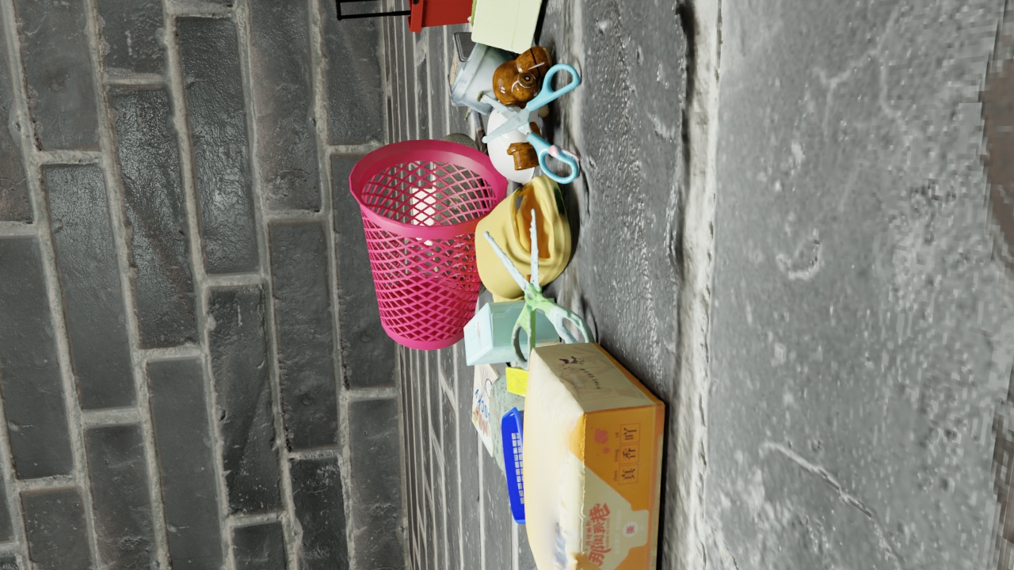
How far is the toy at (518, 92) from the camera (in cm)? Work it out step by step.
Edges: (535, 45), (517, 169)
Physical span parallel to the image plane ≈ 12.7 cm
Span in the image = √((535 - 517)² + (169 - 45)²) = 125 px
Focal length ≈ 730 px
Distance = focal length · physical span / span in the image = 730 · 12.7 / 125 = 74.2 cm
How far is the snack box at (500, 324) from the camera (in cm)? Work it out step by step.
Edges: (463, 343), (558, 335)
Physical span parallel to the image plane ≈ 10.8 cm
Span in the image = √((558 - 463)² + (343 - 335)²) = 95 px
Distance = focal length · physical span / span in the image = 730 · 10.8 / 95 = 83.0 cm
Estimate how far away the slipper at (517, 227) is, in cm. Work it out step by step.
Edges: (521, 187), (521, 297)
Physical span parallel to the image plane ≈ 12.0 cm
Span in the image = 297 - 187 = 110 px
Distance = focal length · physical span / span in the image = 730 · 12.0 / 110 = 79.6 cm
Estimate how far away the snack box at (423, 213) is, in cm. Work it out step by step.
Edges: (422, 188), (426, 245)
Physical span parallel to the image plane ≈ 9.3 cm
Span in the image = √((426 - 422)² + (245 - 188)²) = 57 px
Distance = focal length · physical span / span in the image = 730 · 9.3 / 57 = 119.1 cm
